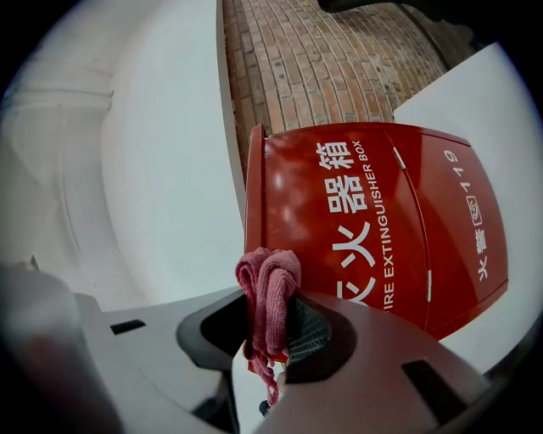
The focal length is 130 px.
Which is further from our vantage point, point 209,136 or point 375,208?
point 209,136

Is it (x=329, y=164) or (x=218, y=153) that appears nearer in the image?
(x=329, y=164)

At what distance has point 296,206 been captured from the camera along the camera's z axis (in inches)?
5.71

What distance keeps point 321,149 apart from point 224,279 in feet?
2.133

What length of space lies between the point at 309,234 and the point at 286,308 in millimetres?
76

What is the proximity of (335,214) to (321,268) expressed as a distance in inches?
2.34

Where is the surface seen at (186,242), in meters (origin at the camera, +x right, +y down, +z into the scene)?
(-0.418, 0.104, 0.579)

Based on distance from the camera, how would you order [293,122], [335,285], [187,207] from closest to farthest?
[335,285] < [293,122] < [187,207]

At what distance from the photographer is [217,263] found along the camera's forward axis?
1.853 ft

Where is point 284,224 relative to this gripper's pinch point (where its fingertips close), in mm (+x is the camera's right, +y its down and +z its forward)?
(25, -51, 38)

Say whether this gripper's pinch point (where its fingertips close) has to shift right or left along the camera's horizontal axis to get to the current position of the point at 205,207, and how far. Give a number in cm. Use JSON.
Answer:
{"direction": "left", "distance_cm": 25.0}

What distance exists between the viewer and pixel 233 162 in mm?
439

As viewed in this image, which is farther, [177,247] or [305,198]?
[177,247]

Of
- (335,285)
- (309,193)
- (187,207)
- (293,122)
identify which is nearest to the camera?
(335,285)

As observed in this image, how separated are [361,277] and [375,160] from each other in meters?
0.146

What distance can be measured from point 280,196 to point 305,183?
1.37 inches

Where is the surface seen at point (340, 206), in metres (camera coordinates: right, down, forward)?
(0.079, -0.017, 0.130)

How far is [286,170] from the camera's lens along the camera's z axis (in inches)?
6.30

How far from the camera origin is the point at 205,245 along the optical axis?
1.803ft

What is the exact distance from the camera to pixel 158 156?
0.475m

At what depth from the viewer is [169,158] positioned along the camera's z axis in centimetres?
46.3

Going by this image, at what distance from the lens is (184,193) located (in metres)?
0.496

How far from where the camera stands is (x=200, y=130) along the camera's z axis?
0.397m

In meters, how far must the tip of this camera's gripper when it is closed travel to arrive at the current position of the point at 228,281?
0.572

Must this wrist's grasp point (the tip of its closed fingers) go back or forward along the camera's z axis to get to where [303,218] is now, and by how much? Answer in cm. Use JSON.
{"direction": "forward", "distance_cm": 3.3}

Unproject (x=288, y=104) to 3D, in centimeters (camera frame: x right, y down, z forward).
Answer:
(8.0, -49.2, 42.1)

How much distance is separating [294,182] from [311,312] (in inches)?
5.31
